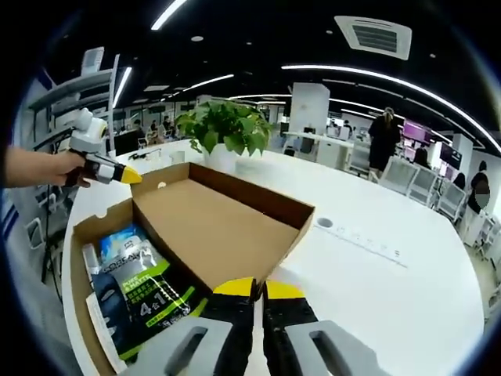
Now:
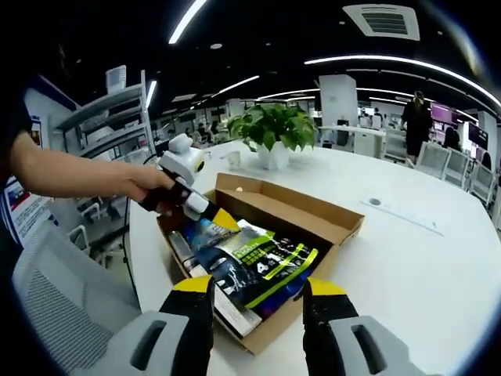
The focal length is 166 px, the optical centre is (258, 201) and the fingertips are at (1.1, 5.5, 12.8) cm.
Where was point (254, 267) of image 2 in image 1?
[138, 307]
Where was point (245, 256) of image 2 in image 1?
[132, 291]
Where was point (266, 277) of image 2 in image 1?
[147, 324]
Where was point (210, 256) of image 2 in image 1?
[103, 284]
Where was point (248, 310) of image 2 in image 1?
[122, 360]
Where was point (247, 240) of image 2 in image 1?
[140, 270]
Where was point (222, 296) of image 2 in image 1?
[107, 334]
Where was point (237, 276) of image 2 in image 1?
[120, 315]
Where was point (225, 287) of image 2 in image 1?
[109, 325]
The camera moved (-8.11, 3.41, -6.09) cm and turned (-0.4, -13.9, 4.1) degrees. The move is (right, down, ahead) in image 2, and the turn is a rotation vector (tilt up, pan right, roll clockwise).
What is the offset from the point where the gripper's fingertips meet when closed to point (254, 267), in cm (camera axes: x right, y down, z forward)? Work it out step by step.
Match in image 1: (138, 307)
Lens distortion: too large to triangulate
Depth ≈ 19.6 cm
Right of the camera ≈ -0.4 cm
Down from the camera ≈ 8.2 cm
Offset = (right, down, depth) - fingertips = (-0.4, 8.2, 19.6) - (1.1, 5.5, 12.8) = (-1.5, 2.7, 6.8) cm
Would the fingertips close on that exact spot? no
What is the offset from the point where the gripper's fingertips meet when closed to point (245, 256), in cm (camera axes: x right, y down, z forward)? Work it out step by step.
Match in image 1: (132, 291)
Lens distortion: too large to triangulate
Depth ≈ 21.3 cm
Right of the camera ≈ -1.7 cm
Down from the camera ≈ 7.4 cm
Offset = (right, down, depth) - fingertips = (-1.7, 7.4, 21.3) - (1.1, 5.5, 12.8) = (-2.8, 1.9, 8.5) cm
Would the fingertips close on that exact spot? no
